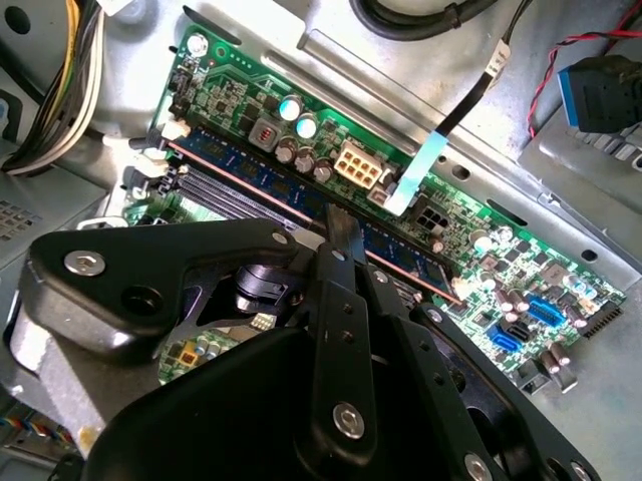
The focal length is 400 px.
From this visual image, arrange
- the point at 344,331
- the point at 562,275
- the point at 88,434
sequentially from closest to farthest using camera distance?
the point at 88,434
the point at 344,331
the point at 562,275

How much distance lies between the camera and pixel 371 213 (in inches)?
7.26

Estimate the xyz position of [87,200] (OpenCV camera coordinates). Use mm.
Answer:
(-107, -18, 181)

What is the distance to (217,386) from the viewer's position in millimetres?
66

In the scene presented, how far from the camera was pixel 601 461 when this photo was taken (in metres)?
0.182

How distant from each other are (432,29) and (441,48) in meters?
0.014

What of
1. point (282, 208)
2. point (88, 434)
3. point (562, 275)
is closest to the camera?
point (88, 434)

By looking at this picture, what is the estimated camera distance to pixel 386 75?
0.557 ft

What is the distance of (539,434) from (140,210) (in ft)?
0.589

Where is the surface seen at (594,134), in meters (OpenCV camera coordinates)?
(0.098, -0.038, 0.141)

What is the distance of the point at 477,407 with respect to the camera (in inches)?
3.83

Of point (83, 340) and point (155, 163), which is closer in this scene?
point (83, 340)

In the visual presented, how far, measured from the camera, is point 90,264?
71mm

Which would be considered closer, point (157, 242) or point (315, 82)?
point (157, 242)

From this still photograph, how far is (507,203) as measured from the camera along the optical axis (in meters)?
0.190

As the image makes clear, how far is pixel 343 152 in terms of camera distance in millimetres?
159

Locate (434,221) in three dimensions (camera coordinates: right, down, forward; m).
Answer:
(0.050, -0.008, 0.172)

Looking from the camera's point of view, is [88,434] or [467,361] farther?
[467,361]

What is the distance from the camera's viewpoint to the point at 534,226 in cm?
19.5

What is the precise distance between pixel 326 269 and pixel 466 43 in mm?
117

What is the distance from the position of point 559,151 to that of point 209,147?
0.453 feet

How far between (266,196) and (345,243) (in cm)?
3.8

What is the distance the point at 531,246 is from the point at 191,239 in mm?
163
